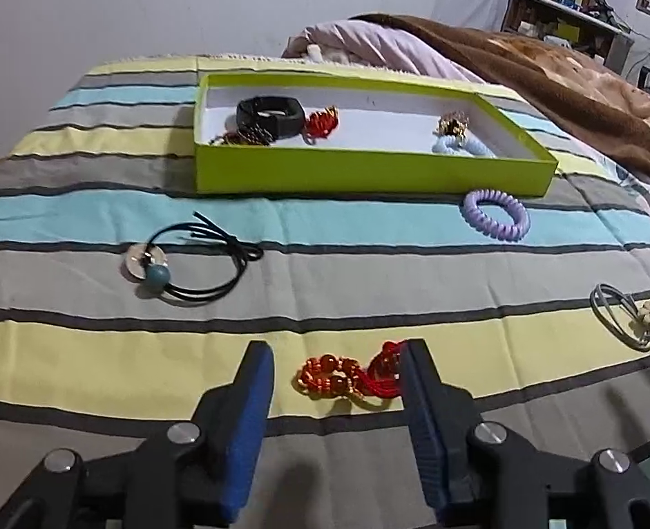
Input: Along the viewing direction, how far away is the spot at x=542, y=37 in centimeters?
Output: 196.9
Input: Depth reading at the spot at x=592, y=22 in centimeters?
Output: 167.8
Input: How far does the camera sit from the spot at x=37, y=236 in centimeters?
Output: 20.4
Input: From where this photo was taken, how far away is the spot at x=66, y=290 in centimeters?
Output: 18.2
Input: I'd like to know which is nearer the camera: the spot at x=251, y=512 or the spot at x=394, y=353.
Output: spot at x=251, y=512
Input: In this picture, how far from the camera is the spot at x=455, y=252 in centimeters?
Output: 24.7
